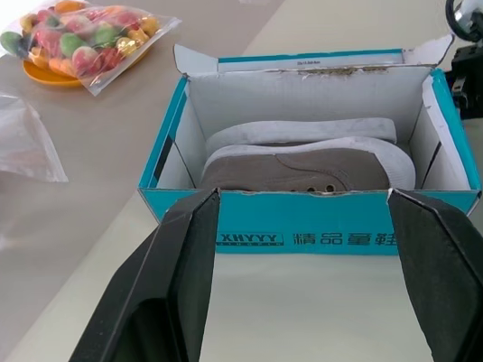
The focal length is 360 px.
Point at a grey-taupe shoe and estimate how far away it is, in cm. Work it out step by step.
Location: (351, 162)
Endpoints: (204, 169), (412, 162)
Span in pixels = sqrt((412 - 204)^2 + (169 - 162)^2) = 208 px
True span: about 16.1 cm
Distance = focal length * true span / span in pixels = 360 * 16.1 / 208 = 27.9 cm
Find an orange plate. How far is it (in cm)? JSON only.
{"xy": [46, 77], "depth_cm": 46.6}
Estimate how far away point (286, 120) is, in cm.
33.1
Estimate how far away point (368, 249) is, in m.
0.267
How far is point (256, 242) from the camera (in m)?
0.275
